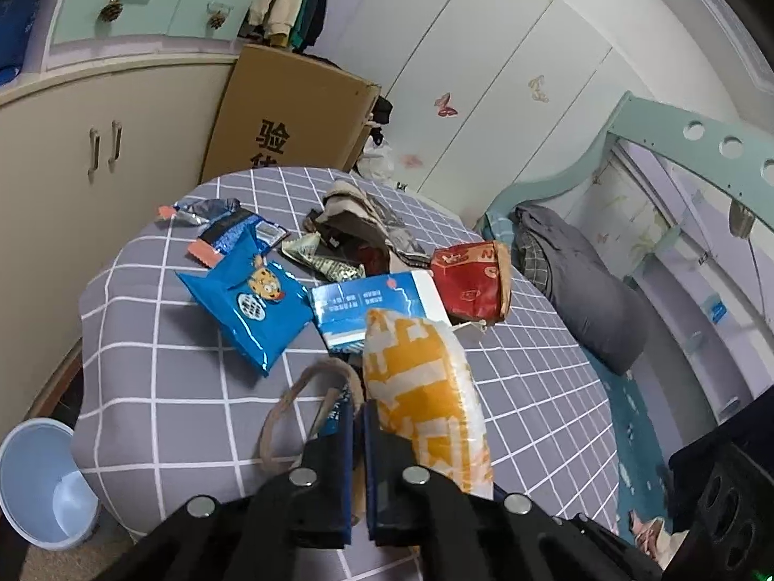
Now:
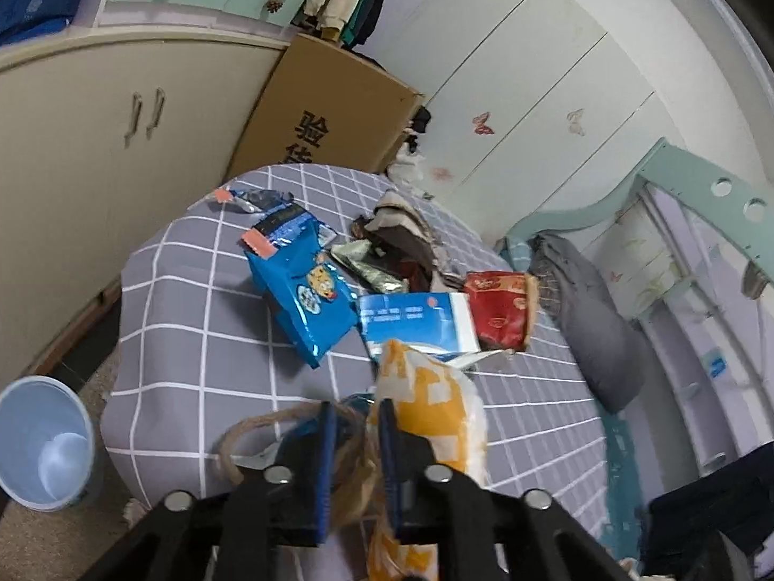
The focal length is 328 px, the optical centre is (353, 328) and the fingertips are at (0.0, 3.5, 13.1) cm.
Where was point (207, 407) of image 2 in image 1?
[160, 418]
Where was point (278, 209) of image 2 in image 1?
[222, 217]
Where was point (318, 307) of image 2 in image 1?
[263, 312]
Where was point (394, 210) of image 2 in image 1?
[340, 197]
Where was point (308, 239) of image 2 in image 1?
[245, 244]
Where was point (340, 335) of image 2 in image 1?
[295, 332]
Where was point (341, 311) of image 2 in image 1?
[291, 309]
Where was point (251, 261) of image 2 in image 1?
[183, 278]
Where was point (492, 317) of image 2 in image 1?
[464, 290]
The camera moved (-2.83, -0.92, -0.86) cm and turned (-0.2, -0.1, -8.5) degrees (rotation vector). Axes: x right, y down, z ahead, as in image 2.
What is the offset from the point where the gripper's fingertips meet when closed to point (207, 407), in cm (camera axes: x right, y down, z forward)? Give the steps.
Same point in image 1: (160, 418)
Lens distortion: too large to triangulate
Depth ≈ 14.2 cm
Right of the camera ≈ -6.9 cm
Down from the camera ≈ 3.8 cm
Offset = (right, down, depth) - fingertips = (-6.9, 3.8, 14.2) - (0.0, 3.5, 13.1) = (-6.9, 0.3, 1.1) cm
Between the fingers? no
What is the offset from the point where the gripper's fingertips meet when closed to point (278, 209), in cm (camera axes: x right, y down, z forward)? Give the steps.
Same point in image 1: (222, 217)
Lens distortion: too large to triangulate
Depth ≈ 24.4 cm
Right of the camera ≈ -6.0 cm
Down from the camera ≈ -9.5 cm
Offset = (right, down, depth) - fingertips = (-6.0, -9.5, 24.4) - (0.0, 3.5, 13.1) = (-6.0, -13.0, 11.3) cm
Between the fingers? no
